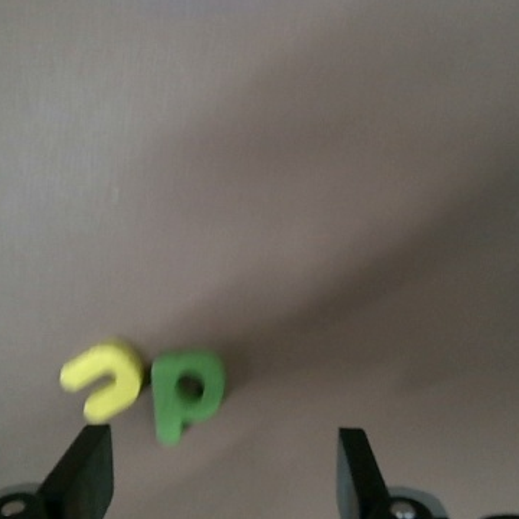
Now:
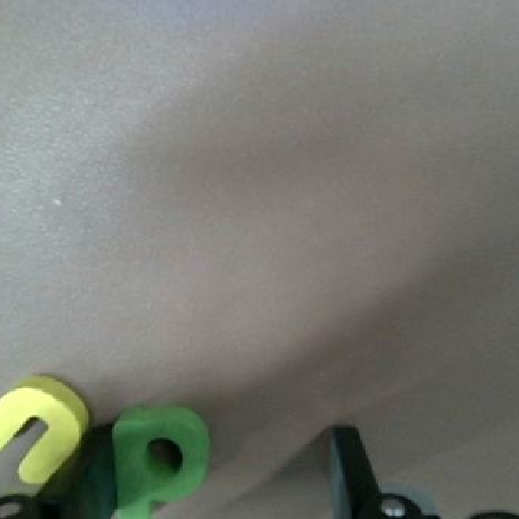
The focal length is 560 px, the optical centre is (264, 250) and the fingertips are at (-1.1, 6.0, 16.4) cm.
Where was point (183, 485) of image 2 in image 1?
[205, 408]
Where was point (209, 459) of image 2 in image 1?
[224, 389]
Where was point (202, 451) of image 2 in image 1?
[219, 384]
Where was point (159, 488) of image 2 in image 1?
[187, 411]
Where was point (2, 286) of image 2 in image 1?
[75, 260]
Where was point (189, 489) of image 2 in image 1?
[210, 411]
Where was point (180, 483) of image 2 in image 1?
[203, 407]
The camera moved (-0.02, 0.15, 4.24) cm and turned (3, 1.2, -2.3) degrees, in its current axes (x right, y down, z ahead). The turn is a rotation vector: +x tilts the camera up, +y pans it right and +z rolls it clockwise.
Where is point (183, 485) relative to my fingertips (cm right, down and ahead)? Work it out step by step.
In image 1: (205, 408)
Lens distortion: small
With the camera's turn undone = (205, 408) rotated by (-3, -1.2, 2.3) degrees = (185, 438)
Disparity in y = 438 − 485 = -47 px
Pixels from centre = 438 − 250 = 188 px
Depth = (focal length × move down − pixels from centre × move ahead) / disparity = (560 × 0.15 − 188 × 4.24) / (-47) = (84 − 797.12) / (-47) = -713.12 / (-47) = 15.2 cm
Right of the camera = (x − centre x) × depth / focal length = (183 − 264) × 15.2 / 560 = -2.2 cm
Down from the camera = (y − centre y) × depth / focal length = (485 − 250) × 15.2 / 560 = 6.4 cm
From the fingertips = (right, down, depth) − fingertips = (-2.2, 6.4, 15.2) − (-1.1, 6.0, 16.4) = (-1.1, 0.4, -1.2) cm
Between the fingers? yes
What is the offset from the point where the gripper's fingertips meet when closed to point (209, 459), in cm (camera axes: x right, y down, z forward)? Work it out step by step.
In image 1: (224, 389)
Lens distortion: small
With the camera's turn undone = (224, 389) rotated by (-3, -1.2, 2.3) degrees = (205, 419)
Disparity in y = 419 − 459 = -40 px
Pixels from centre = 419 − 250 = 169 px
Depth = (focal length × move down − pixels from centre × move ahead) / disparity = (560 × 0.15 − 169 × 4.24) / (-40) = (84 − 716.56) / (-40) = -632.56 / (-40) = 15.8 cm
Right of the camera = (x − centre x) × depth / focal length = (209 − 264) × 15.8 / 560 = -1.6 cm
Down from the camera = (y − centre y) × depth / focal length = (459 − 250) × 15.8 / 560 = 5.9 cm
From the fingertips = (right, down, depth) − fingertips = (-1.6, 5.9, 15.8) − (-1.1, 6.0, 16.4) = (-0.5, -0.1, -0.6) cm
Between the fingers? yes
